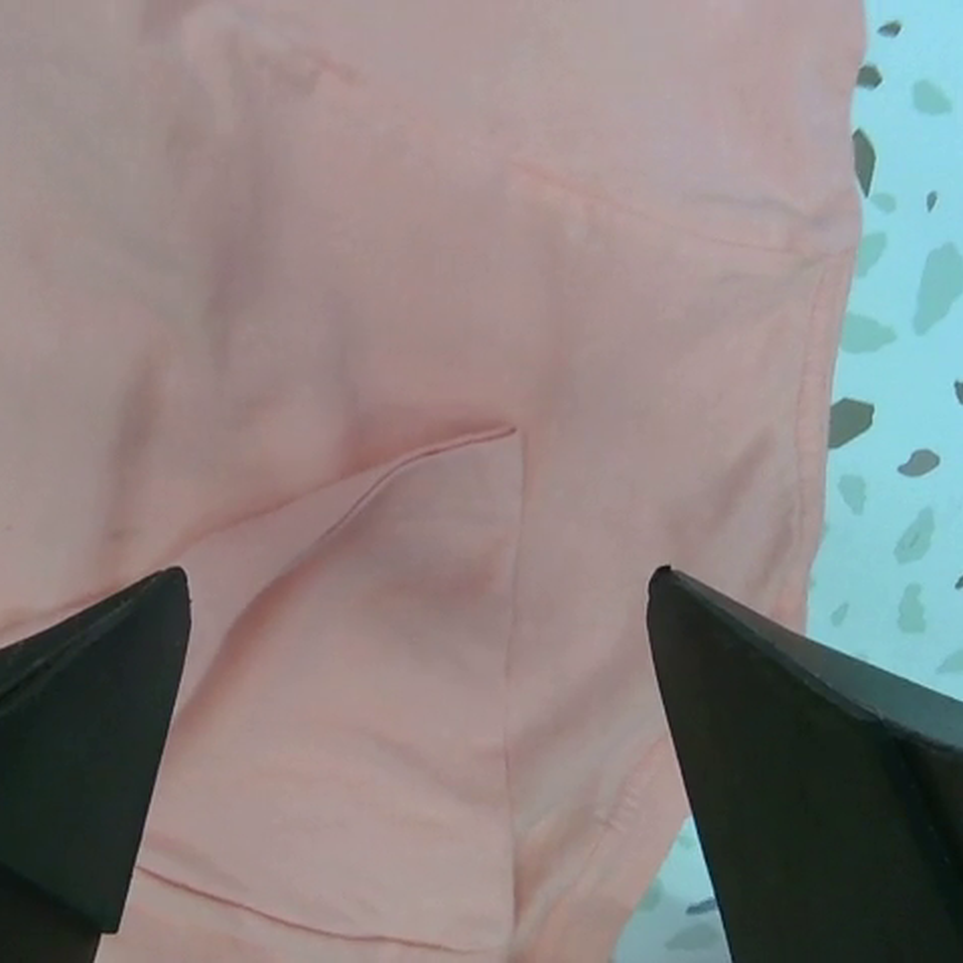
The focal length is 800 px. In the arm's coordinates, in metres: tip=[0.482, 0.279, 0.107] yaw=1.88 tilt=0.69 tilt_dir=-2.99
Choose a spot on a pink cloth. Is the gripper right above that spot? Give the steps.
Pink cloth: pixel (409, 317)
Spot straight below the gripper: (380, 494)
Error right in the picture ≈ 0.009 m
Error up in the picture ≈ 0.052 m
Picture right, in the arm's axes = (cos(yaw), sin(yaw)) = (cos(1.88), sin(1.88)) = (-0.304, 0.953)
Picture up, in the arm's axes = (-sin(yaw), cos(yaw)) = (-0.953, -0.304)
Move = error right × picture right + error up × picture up = 0.009 × (-0.304, 0.953) + 0.052 × (-0.953, -0.304) = (-0.052, -0.007) m
Target = tip + move = (0.482, 0.279) + (-0.052, -0.007) = (0.430, 0.272) m
Distance to move = √((-0.052)² + (-0.007)²) = 0.052 m
Lined up (within 0.02 m)? 0.052 ≥ 0.02, so no
